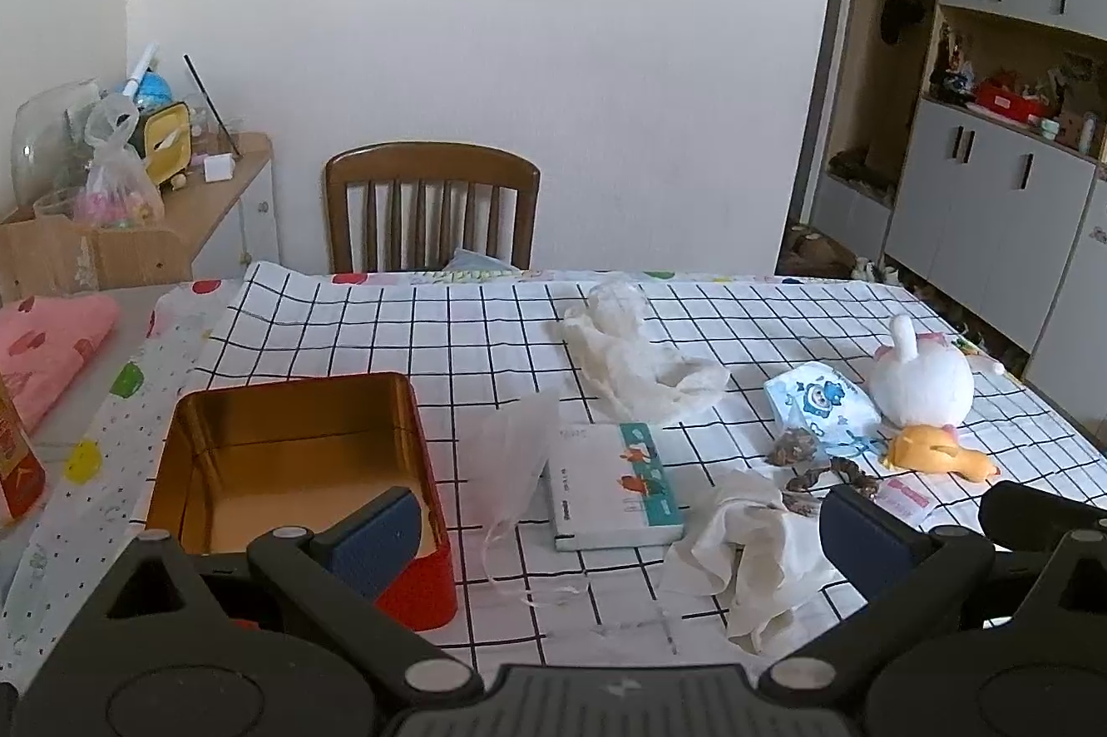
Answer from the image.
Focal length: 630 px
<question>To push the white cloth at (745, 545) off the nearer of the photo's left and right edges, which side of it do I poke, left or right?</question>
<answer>left</answer>
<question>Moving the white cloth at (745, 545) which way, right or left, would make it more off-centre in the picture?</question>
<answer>right</answer>
